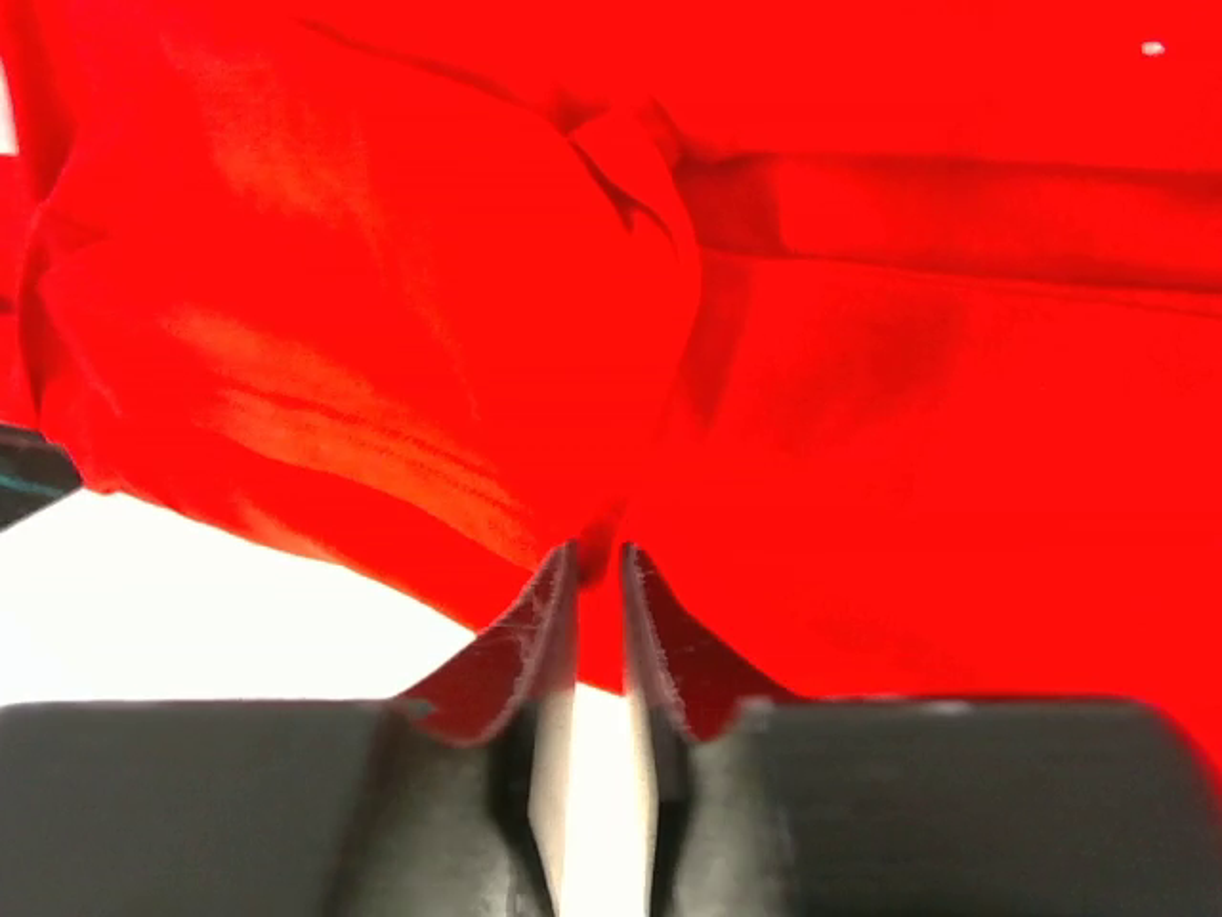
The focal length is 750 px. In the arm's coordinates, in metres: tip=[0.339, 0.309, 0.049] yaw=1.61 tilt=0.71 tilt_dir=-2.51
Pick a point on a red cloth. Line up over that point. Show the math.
Red cloth: at (821, 300)
Going straight down, the gripper lands at: (640, 526)
Error right in the image ~ 0.035 m
Error up in the image ~ 0.050 m
Image right, in the arm's axes = (cos(yaw), sin(yaw)) = (cos(1.61), sin(1.61)) = (-0.039, 0.999)
Image up, in the arm's axes = (-sin(yaw), cos(yaw)) = (-0.999, -0.039)
Move = error right * image right + error up * image up = 0.035 * (-0.039, 0.999) + 0.050 * (-0.999, -0.039) = (-0.051, 0.033) m
New position = tip + move = (0.339, 0.309) + (-0.051, 0.033) = (0.288, 0.342) m
Length of the move = sqrt((-0.051)**2 + 0.033**2) = 0.061 m
Lined up to begin with (within 0.02 m)? 0.061 >= 0.02, so no
